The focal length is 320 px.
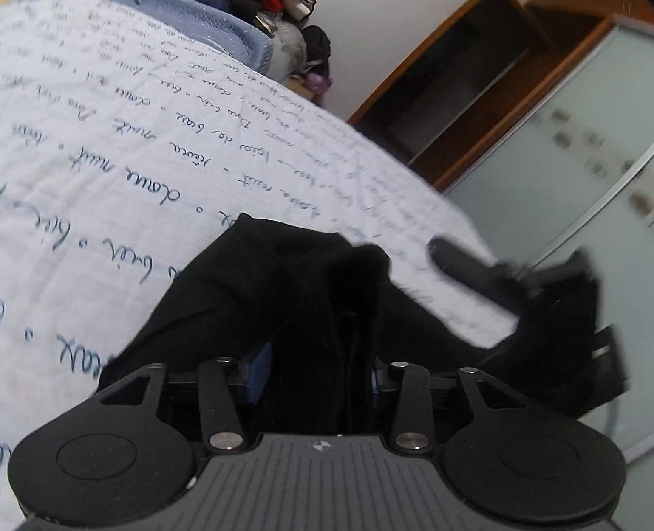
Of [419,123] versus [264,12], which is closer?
[264,12]

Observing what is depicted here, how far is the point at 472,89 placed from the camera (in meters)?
3.018

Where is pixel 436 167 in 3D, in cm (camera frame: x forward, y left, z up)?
(238.6, -89.1, 80.3)

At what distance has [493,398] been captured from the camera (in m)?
0.079

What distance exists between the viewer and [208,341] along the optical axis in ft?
0.423

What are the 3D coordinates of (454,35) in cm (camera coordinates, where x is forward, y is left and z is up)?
(260.7, -142.6, 255.4)

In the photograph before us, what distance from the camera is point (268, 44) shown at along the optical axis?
2.694 ft

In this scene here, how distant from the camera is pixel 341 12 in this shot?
1793 mm

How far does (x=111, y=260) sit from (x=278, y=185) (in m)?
0.194

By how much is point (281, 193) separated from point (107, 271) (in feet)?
0.630

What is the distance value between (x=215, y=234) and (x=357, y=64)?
2.459 meters

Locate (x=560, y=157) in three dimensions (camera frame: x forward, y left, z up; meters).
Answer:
(1.017, -0.989, 0.464)

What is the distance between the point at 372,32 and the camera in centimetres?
191.1

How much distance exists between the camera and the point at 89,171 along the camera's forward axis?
0.166 m

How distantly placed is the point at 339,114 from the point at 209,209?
97.90 inches

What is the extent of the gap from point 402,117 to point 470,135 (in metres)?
1.683

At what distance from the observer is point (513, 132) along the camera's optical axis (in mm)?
1322

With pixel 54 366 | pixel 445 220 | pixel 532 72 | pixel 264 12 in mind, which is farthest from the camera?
pixel 532 72

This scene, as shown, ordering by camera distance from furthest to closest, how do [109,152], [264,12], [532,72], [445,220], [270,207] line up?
[532,72], [264,12], [445,220], [270,207], [109,152]

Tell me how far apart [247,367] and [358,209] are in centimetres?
32.5

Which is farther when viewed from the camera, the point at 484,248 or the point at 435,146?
the point at 435,146

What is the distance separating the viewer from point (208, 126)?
30.0 cm
